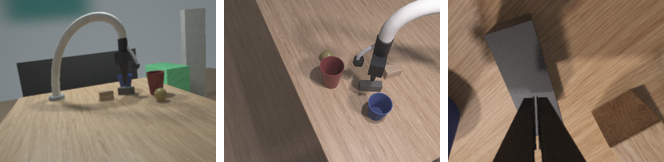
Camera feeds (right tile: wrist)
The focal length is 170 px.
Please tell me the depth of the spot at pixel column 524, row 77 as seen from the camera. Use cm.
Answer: approximately 11.1 centimeters
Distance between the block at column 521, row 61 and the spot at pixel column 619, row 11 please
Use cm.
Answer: approximately 8.8 centimeters
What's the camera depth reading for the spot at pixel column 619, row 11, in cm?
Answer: approximately 13.8 centimeters
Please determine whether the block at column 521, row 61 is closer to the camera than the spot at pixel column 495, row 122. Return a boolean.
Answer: true
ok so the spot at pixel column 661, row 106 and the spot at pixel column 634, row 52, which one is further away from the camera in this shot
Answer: the spot at pixel column 661, row 106
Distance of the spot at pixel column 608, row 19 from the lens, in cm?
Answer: approximately 13.9 centimeters
